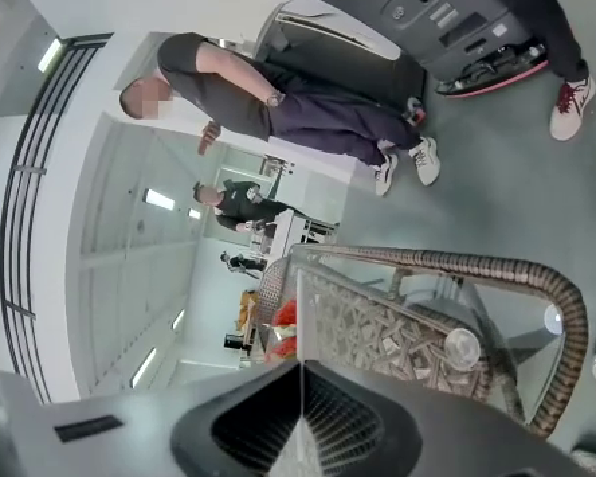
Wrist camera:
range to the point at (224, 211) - 2.06 m
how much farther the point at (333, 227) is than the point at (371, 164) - 0.61 m
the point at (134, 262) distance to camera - 2.58 m
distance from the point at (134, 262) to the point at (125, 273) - 0.26 m
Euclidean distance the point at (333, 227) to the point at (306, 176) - 2.67 m
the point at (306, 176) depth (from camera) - 4.18 m
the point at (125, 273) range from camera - 2.35 m
